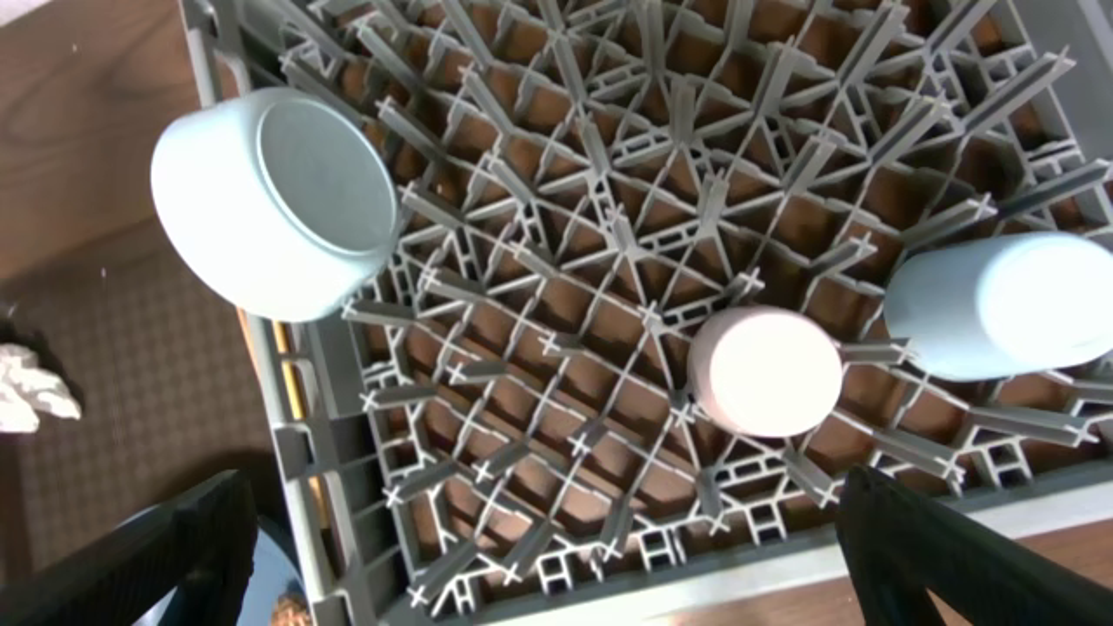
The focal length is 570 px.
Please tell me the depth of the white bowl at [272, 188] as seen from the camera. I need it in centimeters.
24.2

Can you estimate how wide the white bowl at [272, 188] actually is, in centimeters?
11.1

